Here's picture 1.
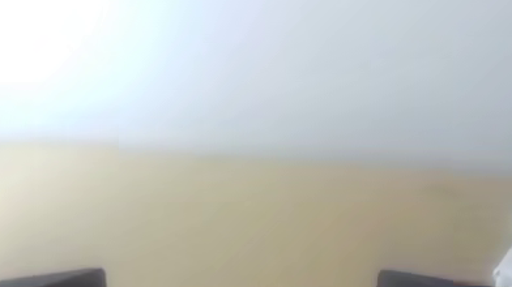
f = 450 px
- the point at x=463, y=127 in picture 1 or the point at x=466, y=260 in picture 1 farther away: the point at x=463, y=127 in picture 1
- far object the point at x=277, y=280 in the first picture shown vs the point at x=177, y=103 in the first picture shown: the point at x=177, y=103 in the first picture shown
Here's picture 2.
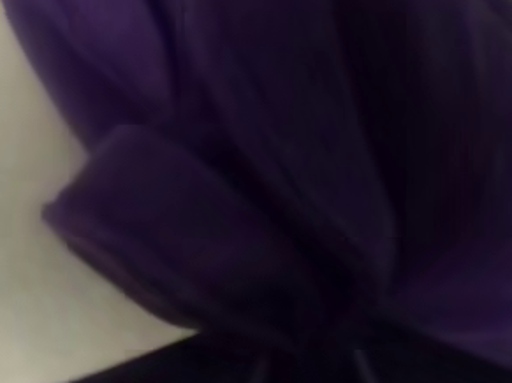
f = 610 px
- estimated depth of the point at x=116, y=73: 10.2 cm
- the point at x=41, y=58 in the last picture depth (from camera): 9.7 cm
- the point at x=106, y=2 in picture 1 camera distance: 78.0 cm
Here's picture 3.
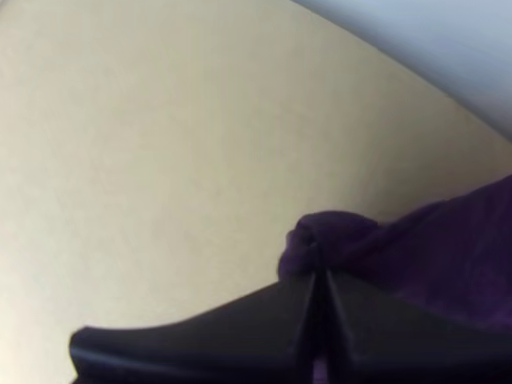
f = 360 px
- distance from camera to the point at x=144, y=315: 25.3 cm
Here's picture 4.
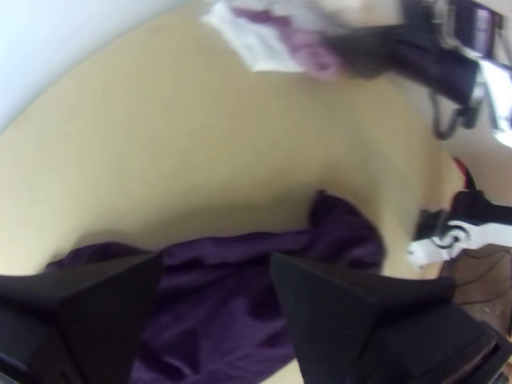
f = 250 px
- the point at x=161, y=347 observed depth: 21.3 cm
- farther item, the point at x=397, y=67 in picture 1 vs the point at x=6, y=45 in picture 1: the point at x=6, y=45 in picture 1
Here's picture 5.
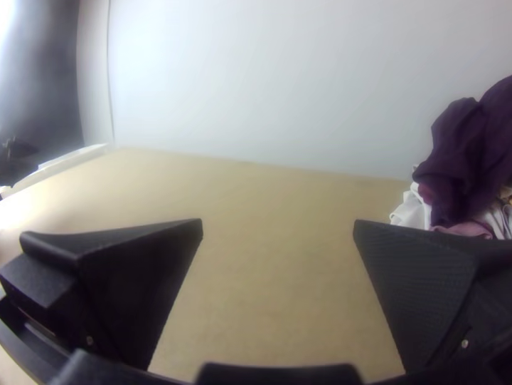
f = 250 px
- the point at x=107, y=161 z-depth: 74.4 cm
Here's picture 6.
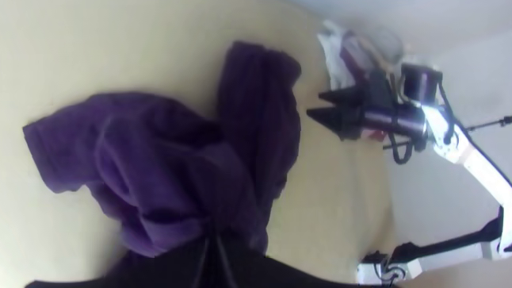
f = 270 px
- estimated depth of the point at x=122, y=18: 31.2 cm
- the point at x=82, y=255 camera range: 21.6 cm
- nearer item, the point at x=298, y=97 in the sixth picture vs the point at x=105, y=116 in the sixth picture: the point at x=105, y=116 in the sixth picture
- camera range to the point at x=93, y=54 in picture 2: 10.0 cm
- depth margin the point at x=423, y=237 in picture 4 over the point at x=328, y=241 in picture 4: 7.3 cm
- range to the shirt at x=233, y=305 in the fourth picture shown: 23.0 cm
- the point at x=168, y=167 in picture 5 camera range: 65.2 cm
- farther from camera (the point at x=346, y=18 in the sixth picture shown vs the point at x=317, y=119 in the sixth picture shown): the point at x=346, y=18 in the sixth picture shown
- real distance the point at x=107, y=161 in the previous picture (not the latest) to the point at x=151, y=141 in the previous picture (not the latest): 30.2 cm
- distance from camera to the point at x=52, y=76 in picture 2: 9.8 cm
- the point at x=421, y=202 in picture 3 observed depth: 39.7 cm
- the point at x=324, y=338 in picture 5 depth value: 19.1 cm
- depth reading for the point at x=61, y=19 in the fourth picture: 27.5 cm
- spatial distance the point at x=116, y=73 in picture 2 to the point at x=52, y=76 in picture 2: 1.1 cm
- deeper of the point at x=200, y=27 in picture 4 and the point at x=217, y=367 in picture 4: the point at x=200, y=27 in picture 4
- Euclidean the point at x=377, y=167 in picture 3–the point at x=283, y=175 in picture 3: 11.8 cm
